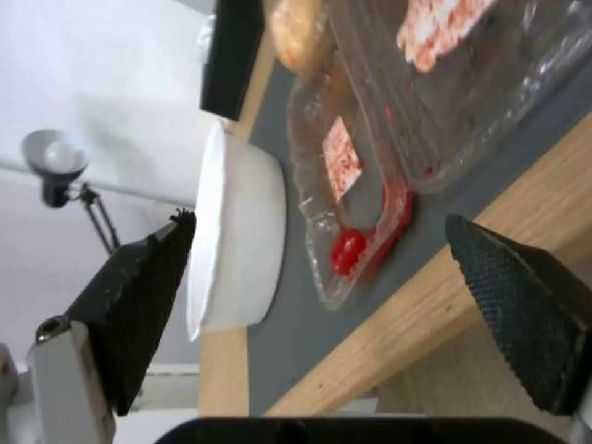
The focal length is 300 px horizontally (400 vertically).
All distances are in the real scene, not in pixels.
The direct distance between the spot at (472,55) and the spot at (334,160) works out to 130 millimeters.
As for the spot at (539,235) and the spot at (493,176), the farther away is the spot at (493,176).
Looking at the spot at (310,362) and the spot at (472,55), the camera sits closer to the spot at (472,55).
